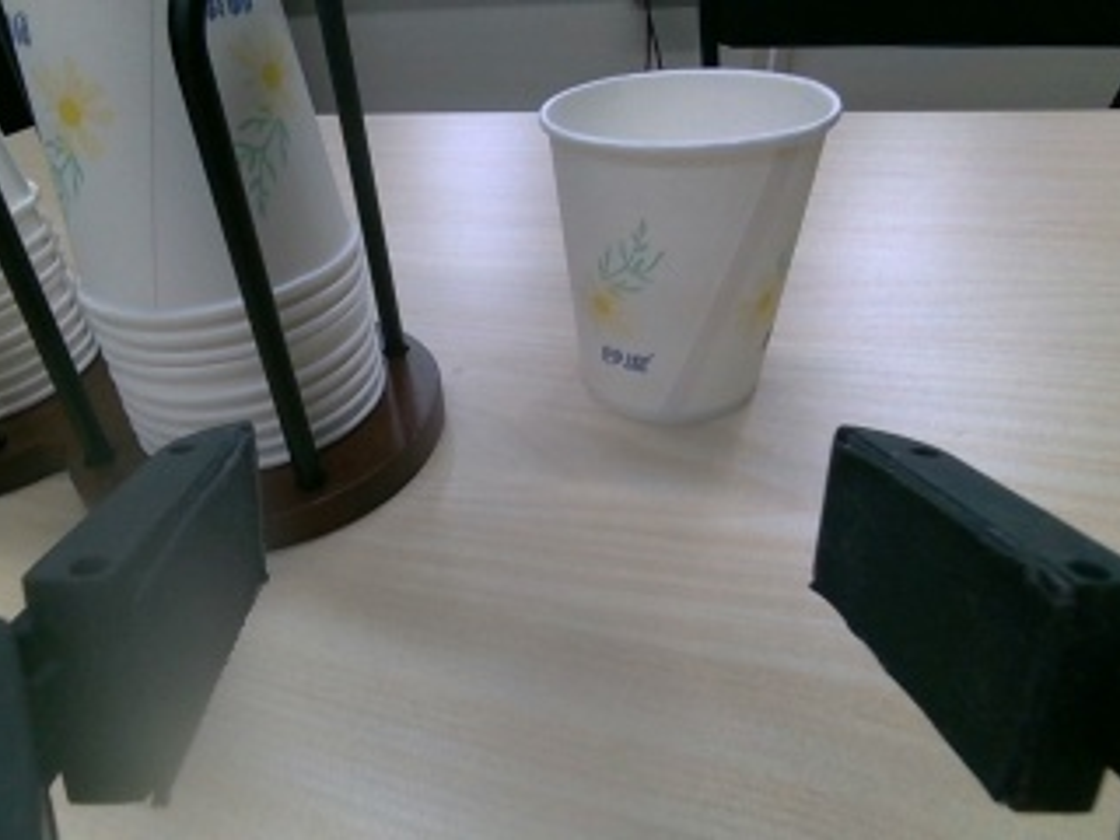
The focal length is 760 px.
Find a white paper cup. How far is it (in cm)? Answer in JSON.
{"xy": [687, 148], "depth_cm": 16.2}
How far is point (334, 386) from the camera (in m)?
0.197
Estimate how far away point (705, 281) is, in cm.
18.6
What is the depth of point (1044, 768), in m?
0.066
